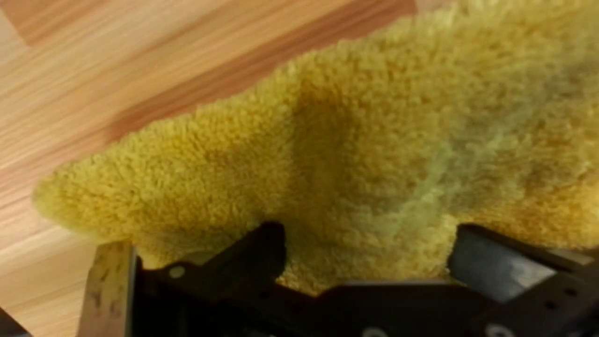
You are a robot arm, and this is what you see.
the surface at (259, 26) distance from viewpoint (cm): 10.8
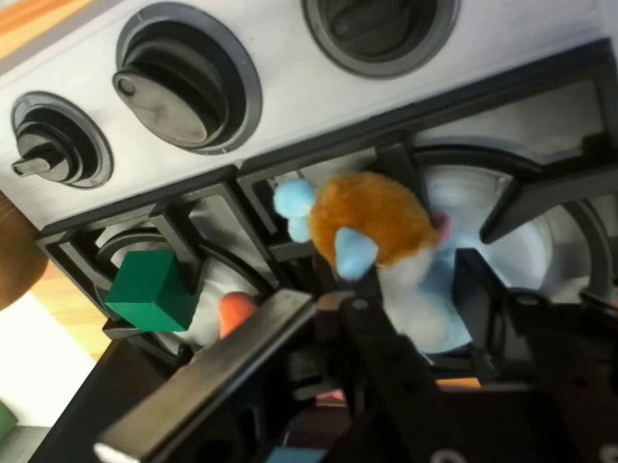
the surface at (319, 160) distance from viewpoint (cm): 17.8
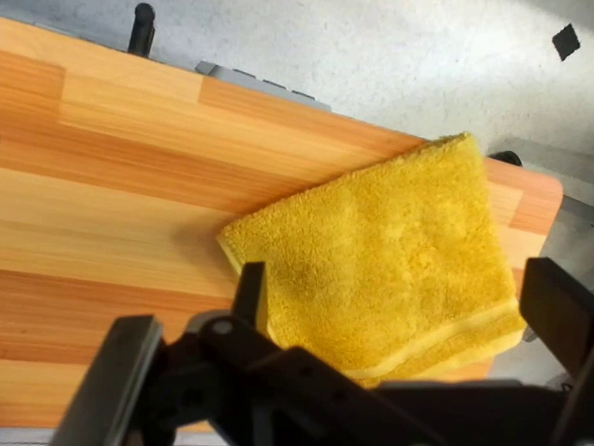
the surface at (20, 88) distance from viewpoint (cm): 25.3
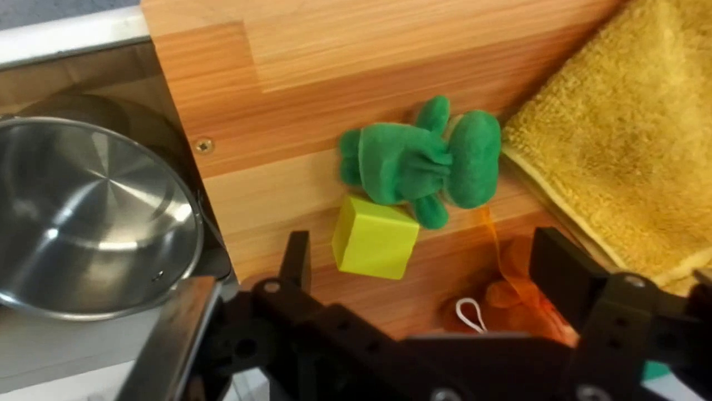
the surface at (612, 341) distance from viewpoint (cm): 8.6
